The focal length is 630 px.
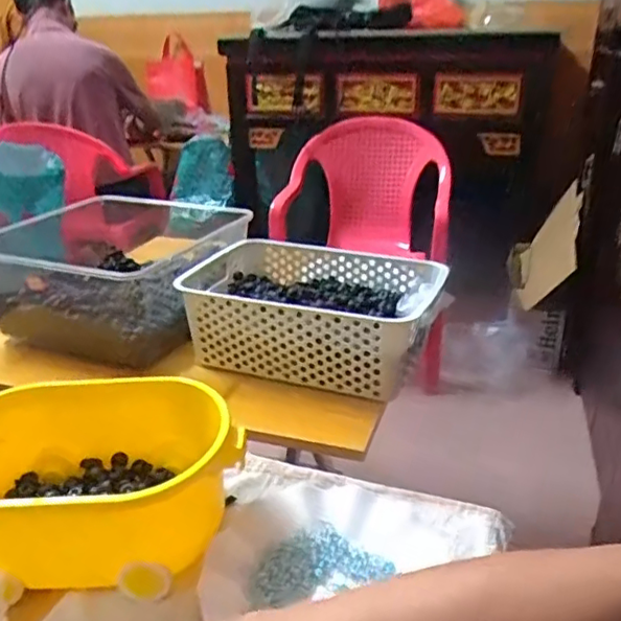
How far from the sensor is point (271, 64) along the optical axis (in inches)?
70.08

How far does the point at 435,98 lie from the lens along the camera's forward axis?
1.806 metres

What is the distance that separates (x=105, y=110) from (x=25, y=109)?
27.8 centimetres

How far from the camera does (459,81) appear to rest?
1.787 m

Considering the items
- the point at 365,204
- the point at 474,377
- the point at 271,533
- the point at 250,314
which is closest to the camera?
the point at 271,533

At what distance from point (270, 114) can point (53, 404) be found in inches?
59.61

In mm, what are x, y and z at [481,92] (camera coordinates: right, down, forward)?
(474, -605, 1754)

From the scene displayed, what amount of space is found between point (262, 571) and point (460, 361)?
127.8 centimetres

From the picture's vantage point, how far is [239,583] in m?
0.471

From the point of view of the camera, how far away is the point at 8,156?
159.0cm

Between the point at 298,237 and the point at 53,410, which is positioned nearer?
the point at 53,410

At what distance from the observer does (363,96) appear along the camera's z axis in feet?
6.107

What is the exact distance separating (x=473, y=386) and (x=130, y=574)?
53.95 inches

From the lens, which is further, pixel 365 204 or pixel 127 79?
pixel 365 204

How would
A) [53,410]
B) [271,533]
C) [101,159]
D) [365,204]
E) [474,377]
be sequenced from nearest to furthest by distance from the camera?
[271,533]
[53,410]
[474,377]
[101,159]
[365,204]

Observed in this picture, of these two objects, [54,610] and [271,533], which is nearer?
[54,610]

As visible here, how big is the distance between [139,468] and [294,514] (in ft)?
0.505

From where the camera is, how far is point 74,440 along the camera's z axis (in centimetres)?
58.2

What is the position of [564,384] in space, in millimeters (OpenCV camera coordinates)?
(671, 195, 1672)

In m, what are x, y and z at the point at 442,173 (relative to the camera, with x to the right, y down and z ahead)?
(0.352, -0.366, 1.683)

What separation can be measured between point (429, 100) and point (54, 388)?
154.7 centimetres

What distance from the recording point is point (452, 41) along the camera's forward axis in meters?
1.832

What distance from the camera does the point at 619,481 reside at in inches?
41.28
